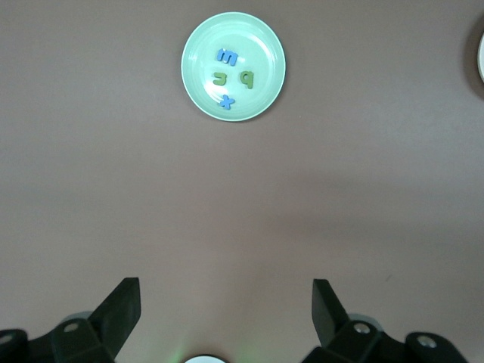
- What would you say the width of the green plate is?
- 0.201 m
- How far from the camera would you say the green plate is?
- 0.569 m
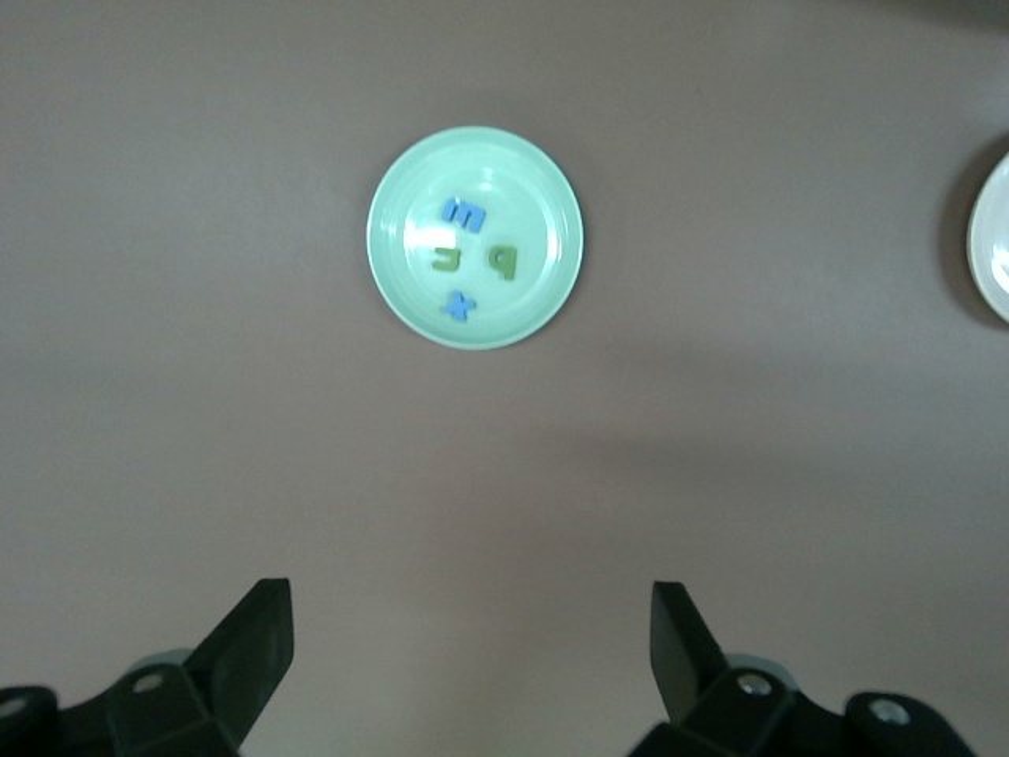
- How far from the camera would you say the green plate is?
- 0.566 m
